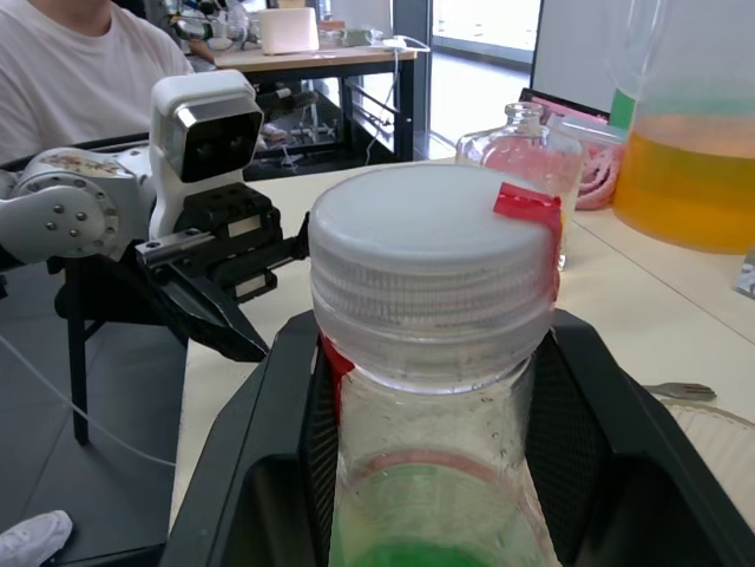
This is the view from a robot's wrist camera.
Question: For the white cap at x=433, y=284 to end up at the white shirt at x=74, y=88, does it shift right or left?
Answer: left

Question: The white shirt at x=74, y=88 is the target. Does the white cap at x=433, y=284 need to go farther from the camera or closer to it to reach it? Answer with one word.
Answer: farther

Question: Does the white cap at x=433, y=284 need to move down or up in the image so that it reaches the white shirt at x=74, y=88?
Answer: up

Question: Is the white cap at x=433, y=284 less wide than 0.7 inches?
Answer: no

